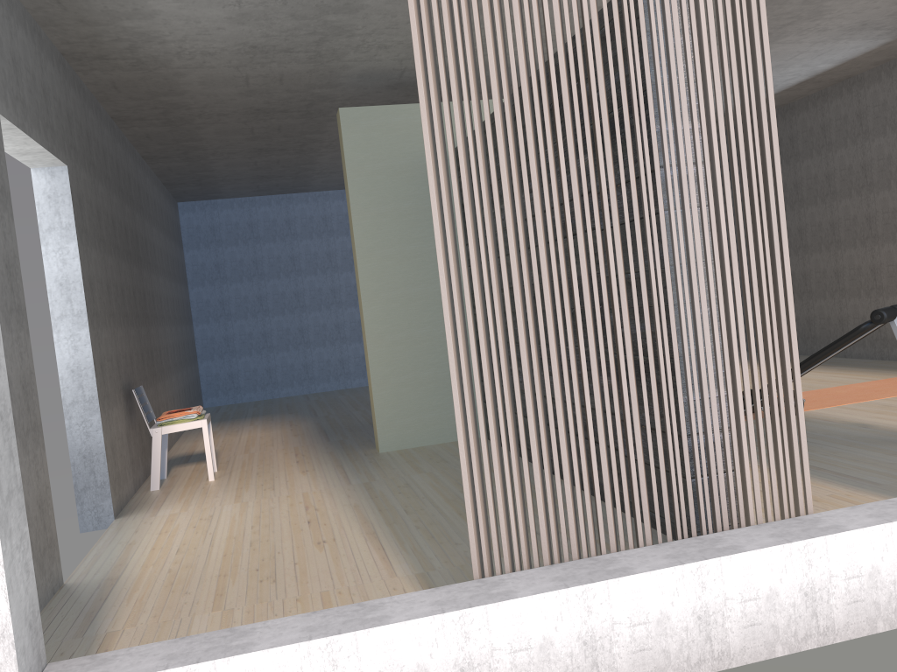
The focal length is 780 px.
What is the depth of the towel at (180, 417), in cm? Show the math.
Endpoints: (155, 421), (204, 412)
True size ≈ 35.2 cm
Size in pixels = √((204 - 155)² + (421 - 412)²) = 50 px
Depth = focal length · true size / size in pixels = 780 · 35.2 / 50 = 549.1 cm
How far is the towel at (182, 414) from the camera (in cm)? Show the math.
Endpoints: (156, 418), (203, 410)
True size ≈ 33.2 cm
Size in pixels = √((203 - 156)² + (418 - 410)²) = 48 px
Depth = focal length · true size / size in pixels = 780 · 33.2 / 48 = 539.5 cm
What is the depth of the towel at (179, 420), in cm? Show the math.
Endpoints: (157, 425), (205, 415)
True size ≈ 34.4 cm
Size in pixels = √((205 - 157)² + (425 - 415)²) = 49 px
Depth = focal length · true size / size in pixels = 780 · 34.4 / 49 = 547.6 cm
